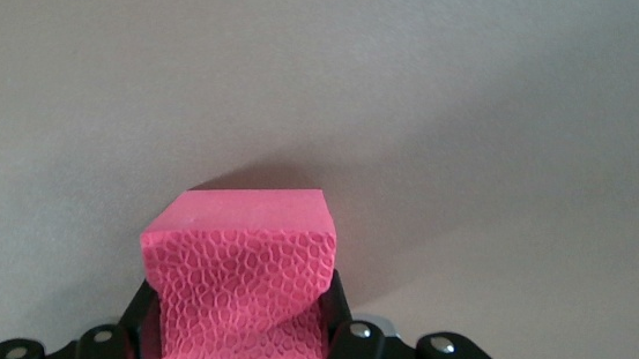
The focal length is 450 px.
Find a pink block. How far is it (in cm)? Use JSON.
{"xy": [239, 261], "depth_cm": 13.8}
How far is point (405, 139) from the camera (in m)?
0.192
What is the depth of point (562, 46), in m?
0.186
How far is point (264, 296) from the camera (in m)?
0.138
